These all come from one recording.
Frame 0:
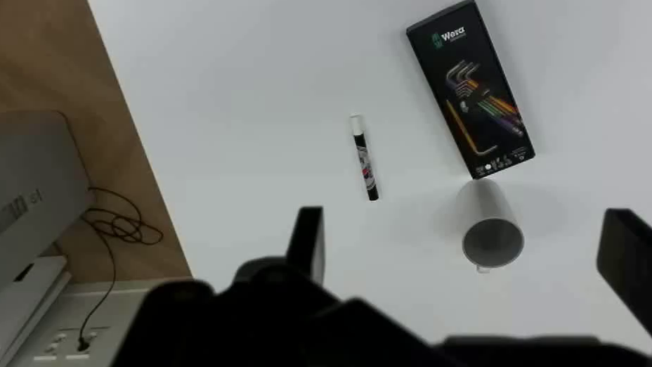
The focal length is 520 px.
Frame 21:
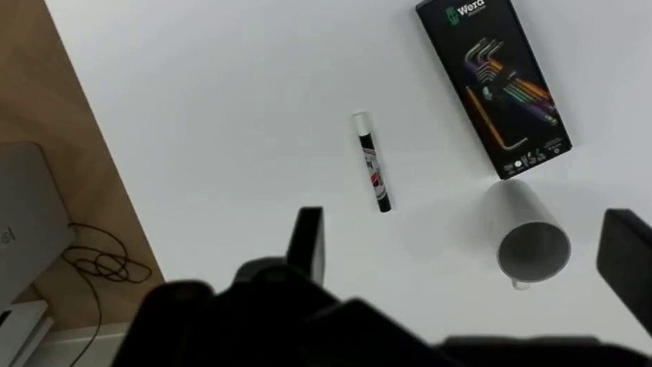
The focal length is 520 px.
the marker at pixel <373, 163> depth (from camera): 692mm.
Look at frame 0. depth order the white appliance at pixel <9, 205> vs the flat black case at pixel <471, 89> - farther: The white appliance.
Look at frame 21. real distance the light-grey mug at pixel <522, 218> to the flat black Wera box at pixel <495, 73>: 174mm.
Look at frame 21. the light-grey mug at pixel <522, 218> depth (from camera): 566mm.
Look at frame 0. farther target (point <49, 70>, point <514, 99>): Point <49, 70>.
